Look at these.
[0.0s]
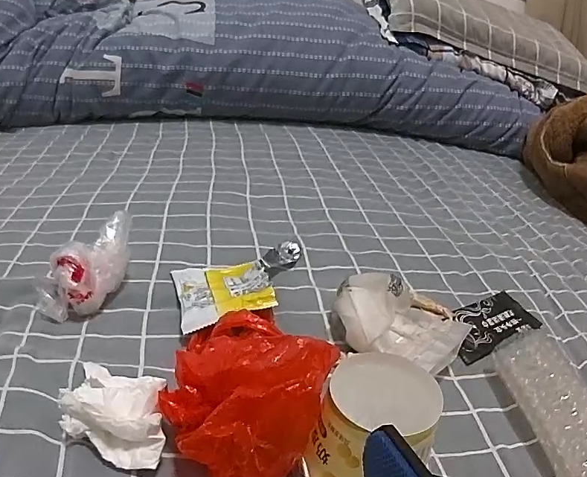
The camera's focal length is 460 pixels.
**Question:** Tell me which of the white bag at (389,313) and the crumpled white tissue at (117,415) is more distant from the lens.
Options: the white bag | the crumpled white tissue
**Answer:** the white bag

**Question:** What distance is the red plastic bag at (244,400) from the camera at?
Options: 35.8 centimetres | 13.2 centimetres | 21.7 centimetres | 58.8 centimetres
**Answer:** 21.7 centimetres

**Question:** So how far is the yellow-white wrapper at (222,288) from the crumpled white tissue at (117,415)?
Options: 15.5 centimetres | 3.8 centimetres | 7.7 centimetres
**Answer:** 15.5 centimetres

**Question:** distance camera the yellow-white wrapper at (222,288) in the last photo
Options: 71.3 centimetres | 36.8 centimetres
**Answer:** 36.8 centimetres

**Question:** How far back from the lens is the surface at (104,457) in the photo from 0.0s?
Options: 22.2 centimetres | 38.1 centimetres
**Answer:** 22.2 centimetres

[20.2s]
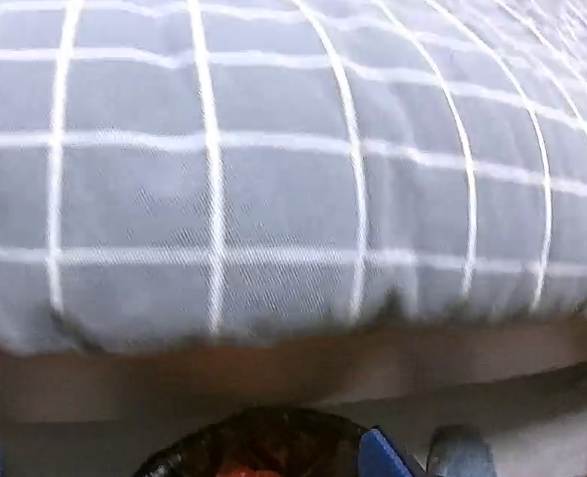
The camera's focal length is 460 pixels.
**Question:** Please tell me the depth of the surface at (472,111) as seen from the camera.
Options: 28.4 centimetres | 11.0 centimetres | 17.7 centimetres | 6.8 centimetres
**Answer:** 17.7 centimetres

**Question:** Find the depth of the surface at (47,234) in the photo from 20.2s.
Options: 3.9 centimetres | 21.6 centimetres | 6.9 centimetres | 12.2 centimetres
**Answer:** 12.2 centimetres

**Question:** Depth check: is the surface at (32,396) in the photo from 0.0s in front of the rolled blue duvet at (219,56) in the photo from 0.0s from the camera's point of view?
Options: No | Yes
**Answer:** Yes

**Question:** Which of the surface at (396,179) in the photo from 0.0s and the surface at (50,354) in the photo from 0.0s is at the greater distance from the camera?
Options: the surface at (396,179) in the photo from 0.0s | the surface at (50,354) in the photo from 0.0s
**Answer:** the surface at (396,179) in the photo from 0.0s

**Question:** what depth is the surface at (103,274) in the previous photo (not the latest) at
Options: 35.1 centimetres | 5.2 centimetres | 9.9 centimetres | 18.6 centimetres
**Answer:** 35.1 centimetres

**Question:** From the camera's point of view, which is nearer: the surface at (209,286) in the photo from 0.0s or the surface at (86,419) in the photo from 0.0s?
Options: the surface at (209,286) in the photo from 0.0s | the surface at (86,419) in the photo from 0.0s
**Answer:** the surface at (86,419) in the photo from 0.0s

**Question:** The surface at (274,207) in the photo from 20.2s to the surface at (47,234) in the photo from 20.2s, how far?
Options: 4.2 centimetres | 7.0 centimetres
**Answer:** 7.0 centimetres

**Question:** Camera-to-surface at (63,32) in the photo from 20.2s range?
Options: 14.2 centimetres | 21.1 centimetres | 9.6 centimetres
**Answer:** 14.2 centimetres

